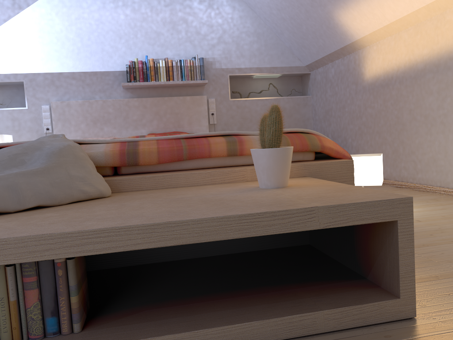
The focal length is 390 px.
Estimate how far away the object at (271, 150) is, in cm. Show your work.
Opposite edges: (265, 113), (282, 187)
Physical size ≈ 25.6 cm
Apparent size = √((282 − 265)² + (187 − 113)²) = 76 px
Depth = focal length × physical size ÷ apparent size = 390 × 25.6 ÷ 76 = 131.4 cm
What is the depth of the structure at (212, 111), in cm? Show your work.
Opposite edges: (211, 98), (213, 123)
Physical size ≈ 29.2 cm
Apparent size = √((213 − 211)² + (123 − 98)²) = 25 px
Depth = focal length × physical size ÷ apparent size = 390 × 29.2 ÷ 25 = 455.5 cm
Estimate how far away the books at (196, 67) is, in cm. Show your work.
Opposite edges: (196, 54), (198, 80)
Physical size ≈ 28.6 cm
Apparent size = √((198 − 196)² + (80 − 54)²) = 26 px
Depth = focal length × physical size ÷ apparent size = 390 × 28.6 ÷ 26 = 429.0 cm
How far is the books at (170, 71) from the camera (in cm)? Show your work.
Opposite edges: (167, 57), (169, 81)
Physical size ≈ 25.8 cm
Apparent size = √((169 − 167)² + (81 − 57)²) = 24 px
Depth = focal length × physical size ÷ apparent size = 390 × 25.8 ÷ 24 = 419.2 cm
